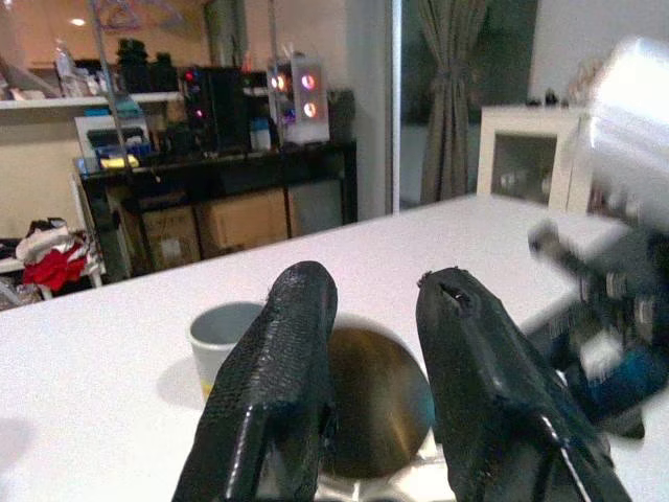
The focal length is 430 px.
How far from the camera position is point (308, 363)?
0.212ft

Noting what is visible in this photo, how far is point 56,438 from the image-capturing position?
1.193 feet

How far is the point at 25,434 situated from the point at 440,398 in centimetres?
43.0

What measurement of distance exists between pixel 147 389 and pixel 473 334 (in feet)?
1.376

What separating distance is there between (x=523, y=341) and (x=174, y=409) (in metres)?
0.387

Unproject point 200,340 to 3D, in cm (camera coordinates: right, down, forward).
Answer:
(-12.1, 7.7, 37.5)

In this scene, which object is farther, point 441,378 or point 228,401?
point 441,378

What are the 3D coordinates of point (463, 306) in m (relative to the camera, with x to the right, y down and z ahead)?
(0.023, 0.010, 0.077)

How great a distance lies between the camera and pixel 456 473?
0.074 m

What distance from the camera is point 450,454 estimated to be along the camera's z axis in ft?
0.252

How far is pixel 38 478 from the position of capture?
1.076 ft

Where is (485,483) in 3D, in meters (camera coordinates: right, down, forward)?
(0.024, 0.037, 0.068)

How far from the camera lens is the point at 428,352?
0.093m

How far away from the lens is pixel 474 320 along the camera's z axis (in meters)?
0.073

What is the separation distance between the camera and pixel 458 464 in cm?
7.3

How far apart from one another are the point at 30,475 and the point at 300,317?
0.383 m

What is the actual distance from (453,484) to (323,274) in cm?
4.6

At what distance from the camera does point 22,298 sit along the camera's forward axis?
1.284 meters
